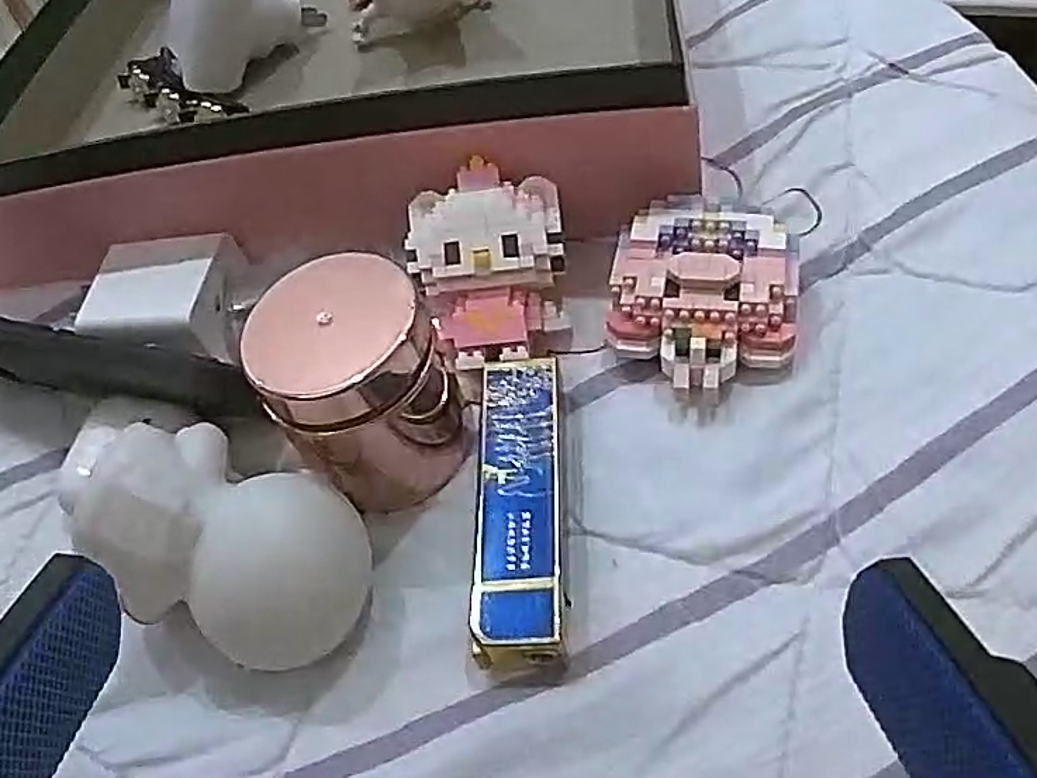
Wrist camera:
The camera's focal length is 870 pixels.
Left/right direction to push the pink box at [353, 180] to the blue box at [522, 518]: right.
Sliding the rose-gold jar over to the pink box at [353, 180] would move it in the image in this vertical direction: up.
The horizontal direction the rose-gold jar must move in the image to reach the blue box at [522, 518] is right.
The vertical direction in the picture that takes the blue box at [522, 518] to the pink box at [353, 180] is up.
